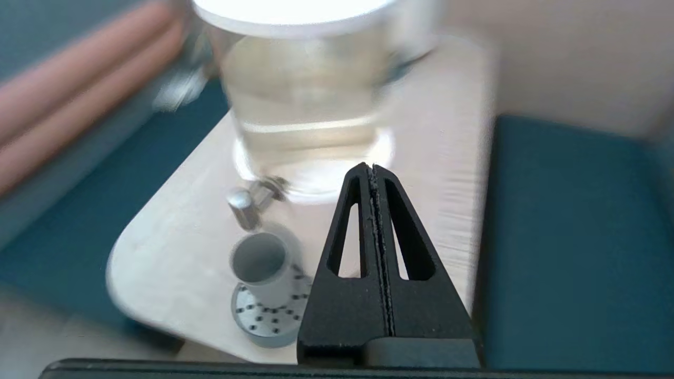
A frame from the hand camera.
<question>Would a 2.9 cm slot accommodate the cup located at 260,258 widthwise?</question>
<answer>no</answer>
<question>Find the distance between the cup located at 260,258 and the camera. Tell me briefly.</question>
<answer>About 46.0 cm from the camera.</answer>
